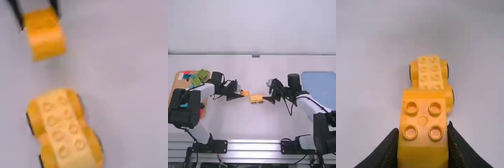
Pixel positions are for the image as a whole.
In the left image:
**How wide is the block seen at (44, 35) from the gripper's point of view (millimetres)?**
I'd say 32 mm.

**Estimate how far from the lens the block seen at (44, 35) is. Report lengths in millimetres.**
It's 194 mm away.

